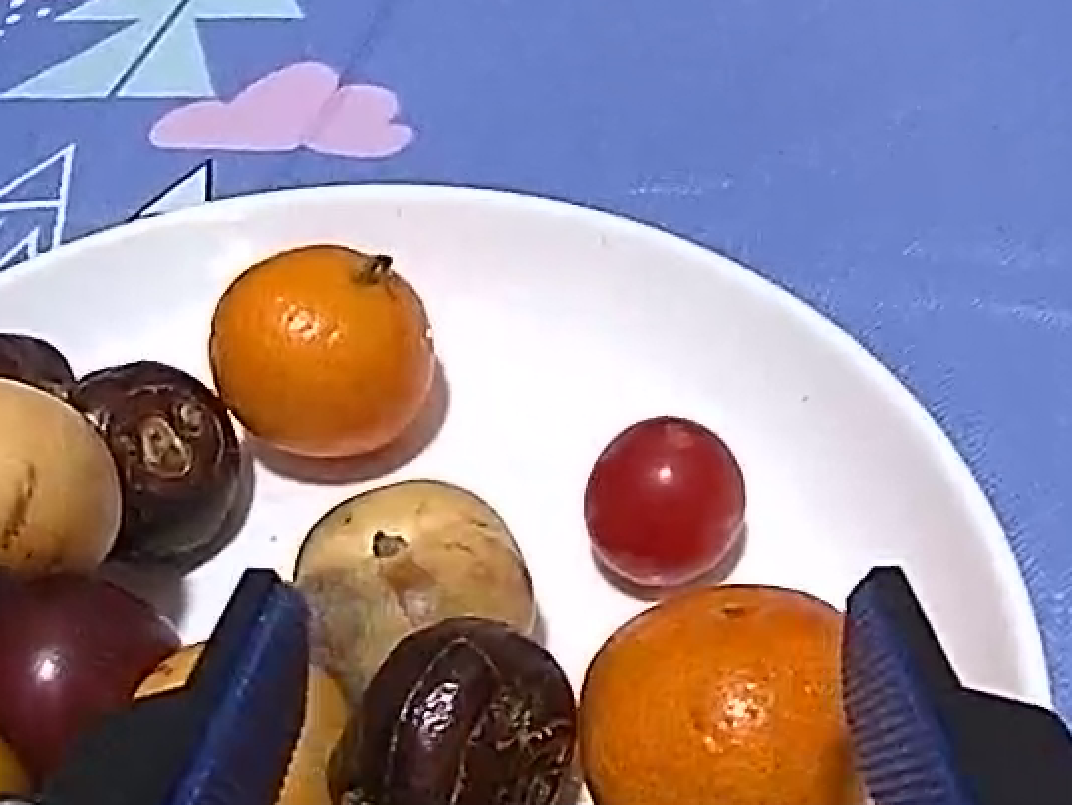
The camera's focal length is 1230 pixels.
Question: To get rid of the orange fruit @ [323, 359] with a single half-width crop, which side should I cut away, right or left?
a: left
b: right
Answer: a

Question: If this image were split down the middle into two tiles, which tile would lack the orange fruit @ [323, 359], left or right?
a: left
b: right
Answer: b

